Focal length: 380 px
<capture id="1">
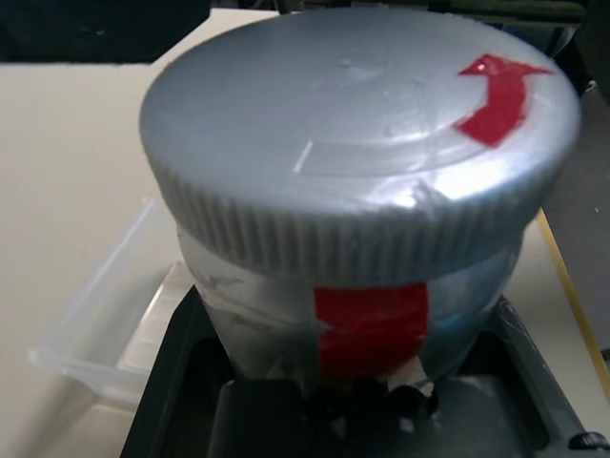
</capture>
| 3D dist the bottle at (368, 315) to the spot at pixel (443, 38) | 4.9 centimeters |
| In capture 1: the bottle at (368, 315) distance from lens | 5.6 centimeters |
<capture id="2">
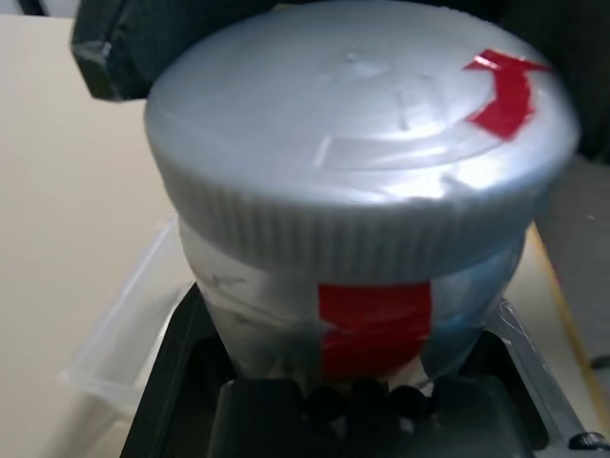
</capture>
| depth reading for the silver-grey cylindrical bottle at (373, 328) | 5.8 centimeters |
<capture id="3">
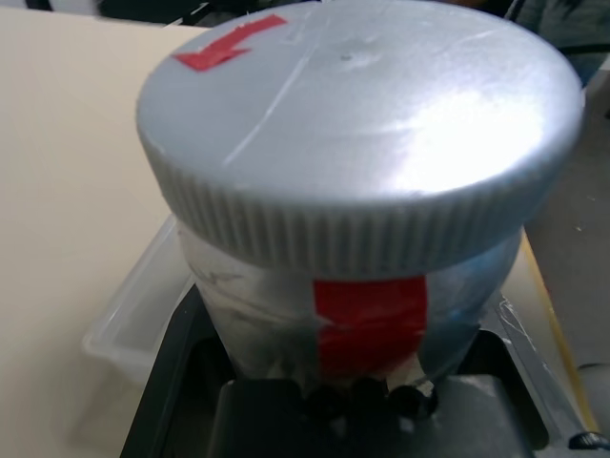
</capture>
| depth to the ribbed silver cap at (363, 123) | 5.1 centimeters |
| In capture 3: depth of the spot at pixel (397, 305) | 5.7 centimeters |
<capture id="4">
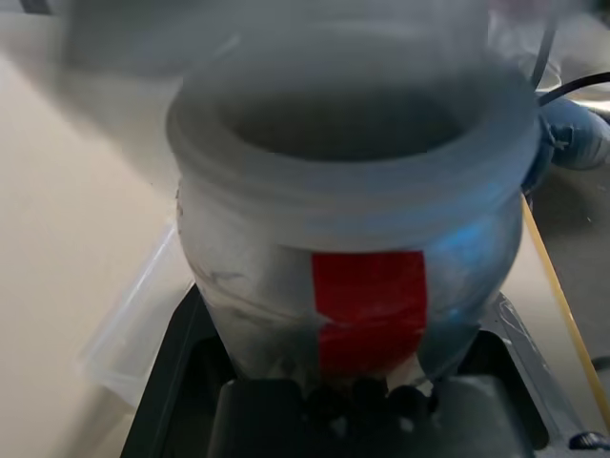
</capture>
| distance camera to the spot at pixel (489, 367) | 7.8 centimeters |
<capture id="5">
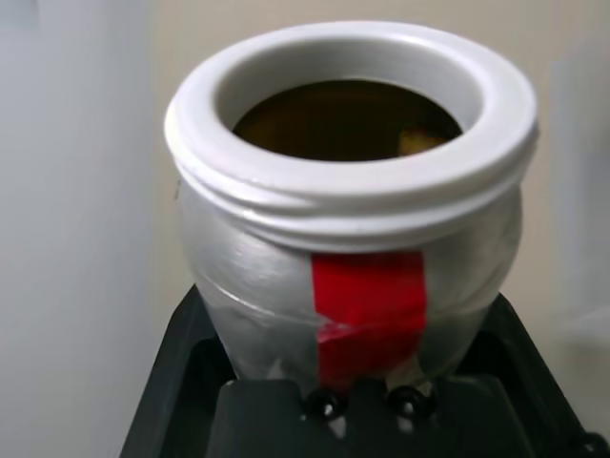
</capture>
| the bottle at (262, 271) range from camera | 5.8 centimeters |
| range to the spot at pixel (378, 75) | 8.0 centimeters |
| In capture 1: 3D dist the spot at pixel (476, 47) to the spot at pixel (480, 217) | 3.4 centimeters |
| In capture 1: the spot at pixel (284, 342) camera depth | 6.2 centimeters |
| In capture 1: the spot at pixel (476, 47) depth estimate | 6.2 centimeters |
